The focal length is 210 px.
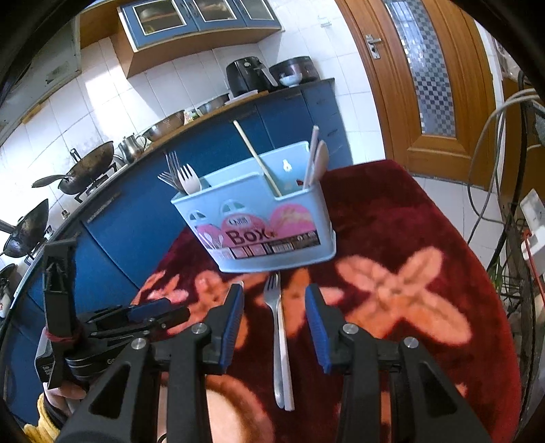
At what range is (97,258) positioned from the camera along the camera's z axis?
20.48 inches

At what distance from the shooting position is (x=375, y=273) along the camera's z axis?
223 millimetres

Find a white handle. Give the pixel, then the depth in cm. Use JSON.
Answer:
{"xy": [284, 354], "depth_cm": 17.7}

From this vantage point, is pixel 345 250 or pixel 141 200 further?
pixel 141 200

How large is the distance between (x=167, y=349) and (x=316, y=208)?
0.654ft

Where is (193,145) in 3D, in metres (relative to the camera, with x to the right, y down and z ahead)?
(-0.297, -0.339, 0.685)

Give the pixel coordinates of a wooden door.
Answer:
(426, 85)

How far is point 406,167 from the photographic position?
124.6 cm

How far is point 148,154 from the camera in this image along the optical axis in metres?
0.562

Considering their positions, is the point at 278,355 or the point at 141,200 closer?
the point at 278,355

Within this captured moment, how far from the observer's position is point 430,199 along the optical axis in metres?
0.274

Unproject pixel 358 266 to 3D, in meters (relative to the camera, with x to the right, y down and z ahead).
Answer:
(0.105, 0.036, 0.241)

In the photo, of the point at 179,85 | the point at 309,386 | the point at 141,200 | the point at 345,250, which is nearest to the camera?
the point at 309,386

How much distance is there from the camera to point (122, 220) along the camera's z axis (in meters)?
0.567

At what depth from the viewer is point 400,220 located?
0.268m

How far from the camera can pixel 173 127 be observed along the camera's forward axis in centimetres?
72.5

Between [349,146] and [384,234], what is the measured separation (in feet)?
4.838

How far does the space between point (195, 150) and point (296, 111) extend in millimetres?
640

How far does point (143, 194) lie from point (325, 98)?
124.1 centimetres
